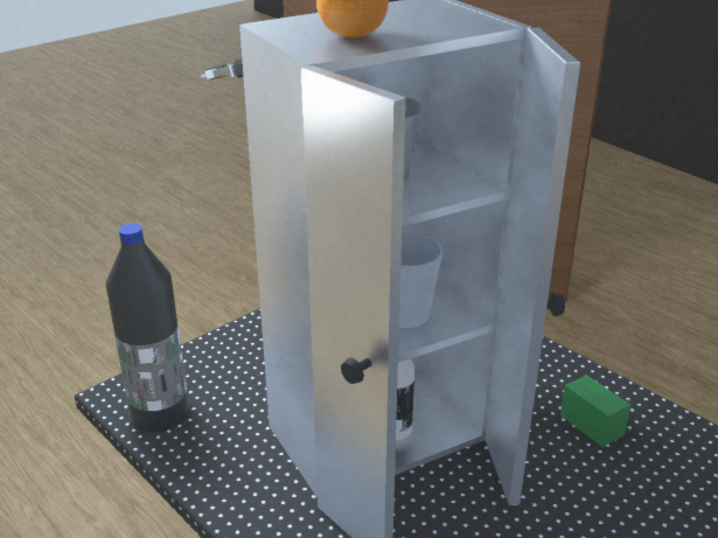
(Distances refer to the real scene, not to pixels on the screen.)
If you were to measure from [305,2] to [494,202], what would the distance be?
1.317m

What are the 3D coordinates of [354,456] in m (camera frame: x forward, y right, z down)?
(0.963, -0.005, 0.216)

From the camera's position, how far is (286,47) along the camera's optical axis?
84.5 cm

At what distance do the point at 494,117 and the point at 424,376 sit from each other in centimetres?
47.1

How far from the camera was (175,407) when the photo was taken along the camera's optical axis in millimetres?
1201

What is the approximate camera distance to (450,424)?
1208 millimetres

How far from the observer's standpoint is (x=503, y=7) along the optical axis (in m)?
2.240

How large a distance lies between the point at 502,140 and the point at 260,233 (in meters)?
0.310

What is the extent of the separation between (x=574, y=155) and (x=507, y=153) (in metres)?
1.521

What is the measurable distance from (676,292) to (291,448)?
1940 millimetres

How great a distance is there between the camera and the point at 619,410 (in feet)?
3.826

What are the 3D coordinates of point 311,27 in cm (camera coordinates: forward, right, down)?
(91.1, -5.2, -26.2)

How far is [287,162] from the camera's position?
0.897 m

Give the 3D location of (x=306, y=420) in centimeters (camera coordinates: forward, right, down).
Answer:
(105.8, -6.7, 19.2)

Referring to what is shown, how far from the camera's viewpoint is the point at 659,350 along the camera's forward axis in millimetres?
2461

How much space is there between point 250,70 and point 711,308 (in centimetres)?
213.3

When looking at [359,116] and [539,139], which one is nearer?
[359,116]

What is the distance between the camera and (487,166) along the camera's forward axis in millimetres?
1015

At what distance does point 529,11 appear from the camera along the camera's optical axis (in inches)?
88.00
